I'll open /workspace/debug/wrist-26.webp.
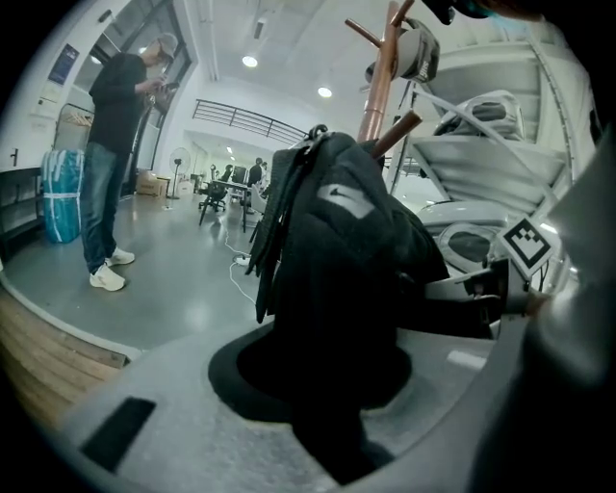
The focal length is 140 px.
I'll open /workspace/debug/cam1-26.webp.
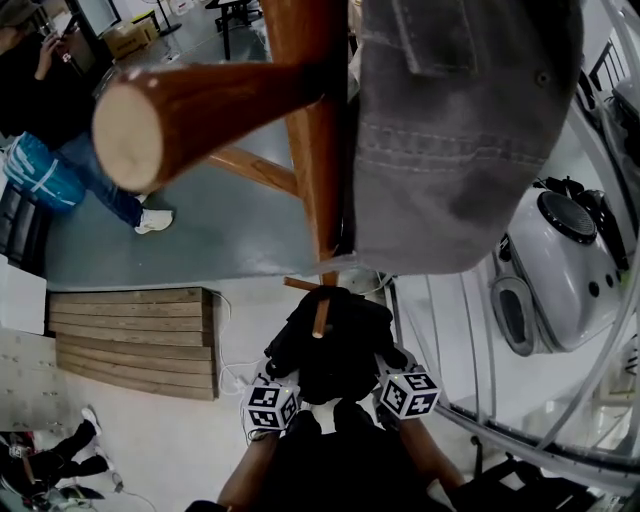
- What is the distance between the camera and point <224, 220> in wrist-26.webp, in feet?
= 8.8
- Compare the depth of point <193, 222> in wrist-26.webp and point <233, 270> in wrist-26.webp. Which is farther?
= point <193, 222> in wrist-26.webp
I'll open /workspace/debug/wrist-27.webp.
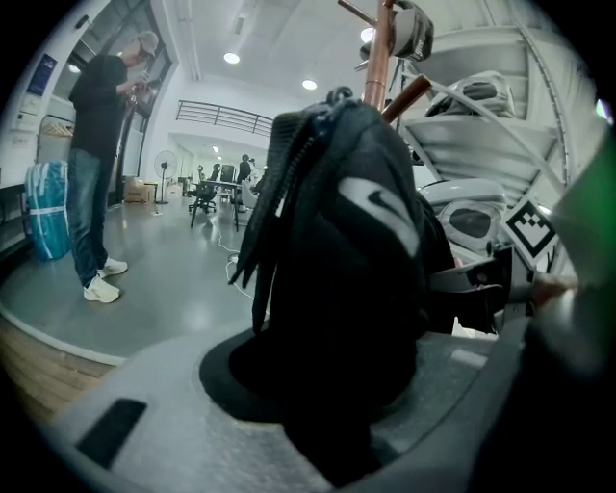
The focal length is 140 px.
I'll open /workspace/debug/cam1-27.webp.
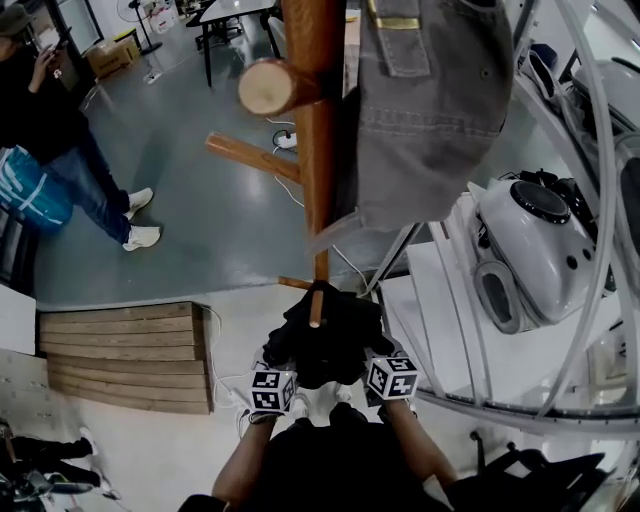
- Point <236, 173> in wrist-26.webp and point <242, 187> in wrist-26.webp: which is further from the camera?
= point <236, 173> in wrist-26.webp
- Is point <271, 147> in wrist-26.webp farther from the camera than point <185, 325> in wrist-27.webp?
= yes
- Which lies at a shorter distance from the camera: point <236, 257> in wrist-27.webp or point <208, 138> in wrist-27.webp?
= point <236, 257> in wrist-27.webp
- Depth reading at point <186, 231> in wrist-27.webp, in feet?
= 5.9
